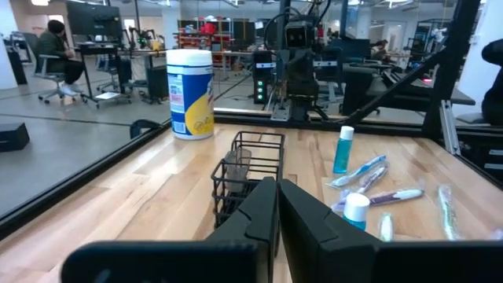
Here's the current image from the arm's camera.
### Which side of the image, left or right, is farther from the small blue bottle located at 343,152?
Options: right | left
left

### If a second camera were placed far out along the first camera's view direction, facing back at it, which object would it see as closer, the small blue bottle located at 343,152 or the white cap located at 357,204?
Options: the white cap | the small blue bottle
the small blue bottle

### Fill the blank with left or right so the sentence is incorrect for the camera view: 'The gripper is not to the ___ of the white cap located at 357,204.'
Options: left | right
left

### With image rows numbered from the top starting at zero, is the row number of the white cap located at 357,204 larger than that of the small blue bottle located at 343,152?
Options: yes | no
yes

### With a depth crop keeping only points closer than some threshold, which of the white cap located at 357,204 or the small blue bottle located at 343,152 could be kept while the other is removed?
Options: the white cap | the small blue bottle
the white cap

### The small blue bottle located at 343,152 would vanish from the frame earliest under a pan in which direction, left or right?
Options: left | right
left

